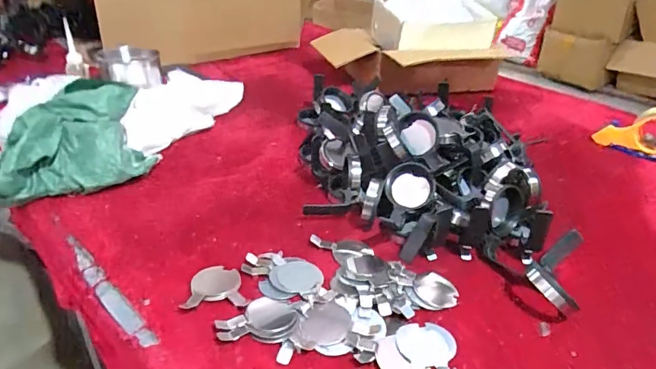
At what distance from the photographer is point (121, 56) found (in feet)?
3.696

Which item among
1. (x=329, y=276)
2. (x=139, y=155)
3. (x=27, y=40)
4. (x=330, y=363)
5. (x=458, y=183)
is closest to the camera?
(x=330, y=363)

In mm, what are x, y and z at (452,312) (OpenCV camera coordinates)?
(148, 153, 529)

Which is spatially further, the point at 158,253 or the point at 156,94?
the point at 156,94

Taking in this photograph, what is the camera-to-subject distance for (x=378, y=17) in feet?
4.114

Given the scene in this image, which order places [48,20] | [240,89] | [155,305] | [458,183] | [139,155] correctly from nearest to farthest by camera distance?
1. [155,305]
2. [458,183]
3. [139,155]
4. [240,89]
5. [48,20]

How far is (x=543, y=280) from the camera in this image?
52.3 centimetres

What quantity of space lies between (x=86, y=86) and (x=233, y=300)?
0.476 metres

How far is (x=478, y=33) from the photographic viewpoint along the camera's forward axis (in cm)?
122.1

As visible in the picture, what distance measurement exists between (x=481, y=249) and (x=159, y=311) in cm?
42.0

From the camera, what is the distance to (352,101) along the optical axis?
1.013 metres

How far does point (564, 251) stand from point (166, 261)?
21.06 inches

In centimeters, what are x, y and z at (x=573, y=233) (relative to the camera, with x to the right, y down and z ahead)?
(32.7, 6.5, 58.5)

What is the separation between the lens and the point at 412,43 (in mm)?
1191

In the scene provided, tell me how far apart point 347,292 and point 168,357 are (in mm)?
207

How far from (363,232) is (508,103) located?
0.714 m

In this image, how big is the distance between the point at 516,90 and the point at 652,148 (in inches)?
15.45

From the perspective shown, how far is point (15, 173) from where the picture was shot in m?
0.647

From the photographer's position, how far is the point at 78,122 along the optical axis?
719 mm

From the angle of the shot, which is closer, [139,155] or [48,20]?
[139,155]

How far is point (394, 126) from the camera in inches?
27.14

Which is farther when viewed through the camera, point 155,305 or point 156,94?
point 156,94

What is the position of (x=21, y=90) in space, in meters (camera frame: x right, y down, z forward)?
(-0.674, -0.208, 0.998)
